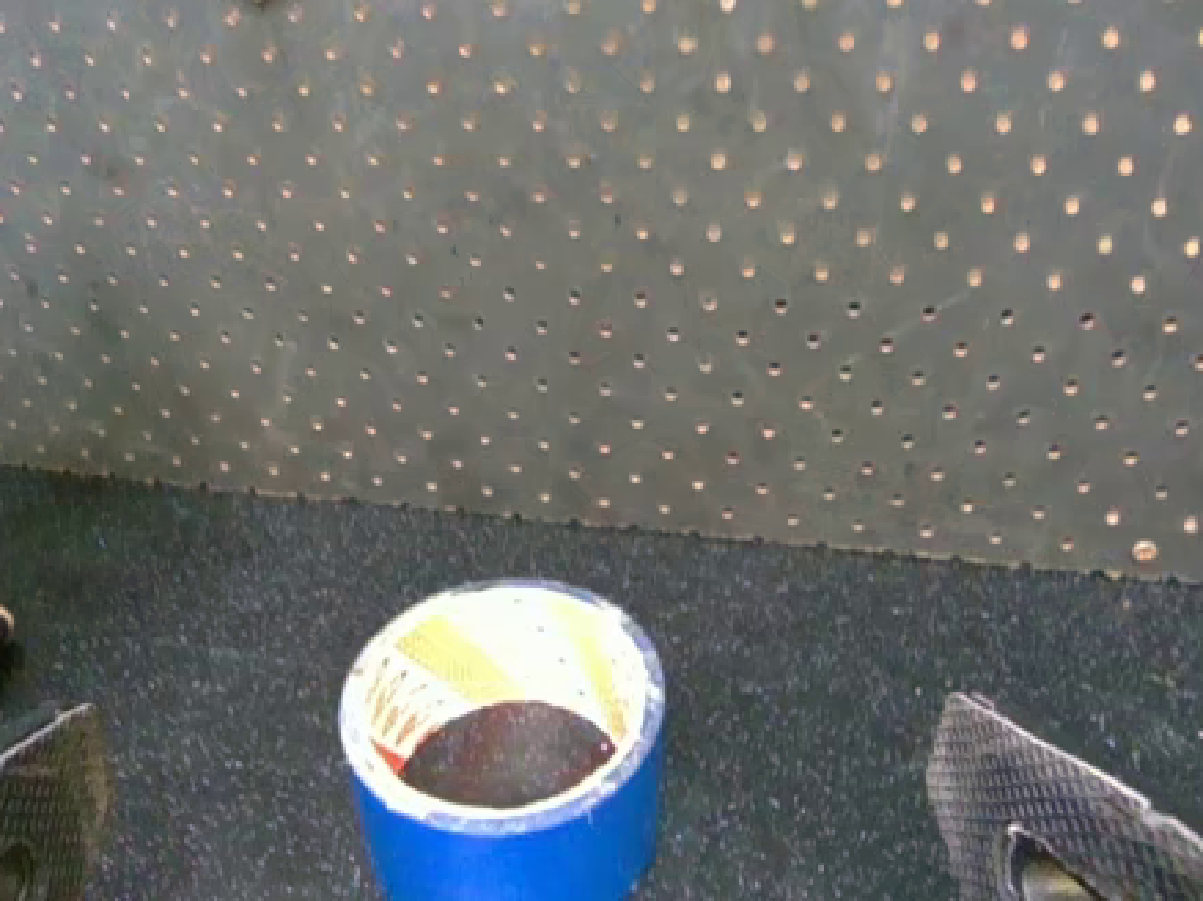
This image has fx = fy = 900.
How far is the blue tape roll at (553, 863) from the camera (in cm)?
23.4
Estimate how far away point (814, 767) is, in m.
0.278
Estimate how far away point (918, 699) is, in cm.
30.0
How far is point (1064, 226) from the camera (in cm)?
29.7
